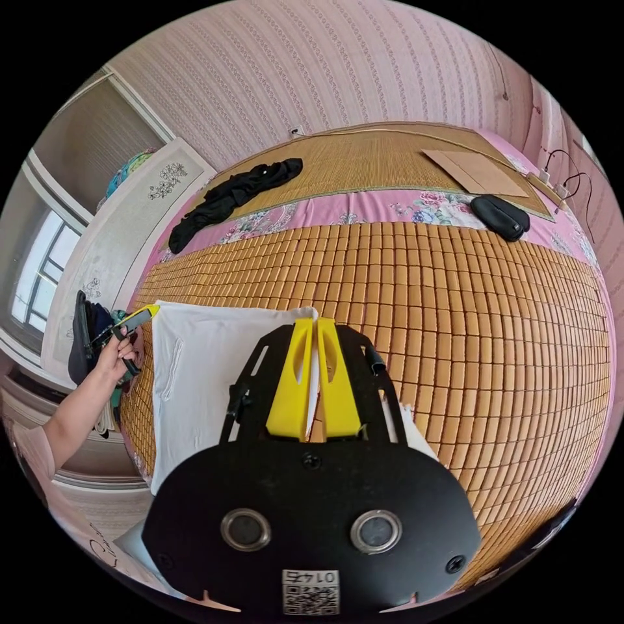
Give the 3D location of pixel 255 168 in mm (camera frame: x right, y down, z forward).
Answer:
(-255, -697, 666)

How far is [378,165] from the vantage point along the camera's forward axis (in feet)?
1.406

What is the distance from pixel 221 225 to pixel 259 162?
62.2 centimetres

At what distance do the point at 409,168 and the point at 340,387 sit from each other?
2.051ft

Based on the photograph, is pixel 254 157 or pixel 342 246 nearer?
pixel 342 246

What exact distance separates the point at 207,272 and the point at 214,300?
13.5 centimetres

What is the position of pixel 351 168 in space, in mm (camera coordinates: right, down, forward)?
(137, -483, 464)

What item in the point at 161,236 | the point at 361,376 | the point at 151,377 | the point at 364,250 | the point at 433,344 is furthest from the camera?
the point at 161,236

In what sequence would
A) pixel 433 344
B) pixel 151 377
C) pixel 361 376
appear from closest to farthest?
pixel 361 376, pixel 433 344, pixel 151 377

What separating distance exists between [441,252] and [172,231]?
1.069 metres

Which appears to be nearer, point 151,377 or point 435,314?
point 435,314

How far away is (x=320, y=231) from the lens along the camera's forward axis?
382mm

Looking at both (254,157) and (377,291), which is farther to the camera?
(254,157)

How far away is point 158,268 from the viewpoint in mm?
738

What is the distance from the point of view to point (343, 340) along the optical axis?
0.095 meters

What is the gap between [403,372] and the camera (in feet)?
0.737

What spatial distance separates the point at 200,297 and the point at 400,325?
495 millimetres

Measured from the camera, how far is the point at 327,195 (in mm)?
436

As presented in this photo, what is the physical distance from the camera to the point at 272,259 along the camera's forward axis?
15.76 inches

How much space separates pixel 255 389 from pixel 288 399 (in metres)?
0.015

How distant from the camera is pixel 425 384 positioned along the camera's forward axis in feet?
0.680

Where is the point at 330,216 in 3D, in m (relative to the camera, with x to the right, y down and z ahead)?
(0.050, -0.241, 0.394)

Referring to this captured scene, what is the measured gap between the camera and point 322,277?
1.087 feet
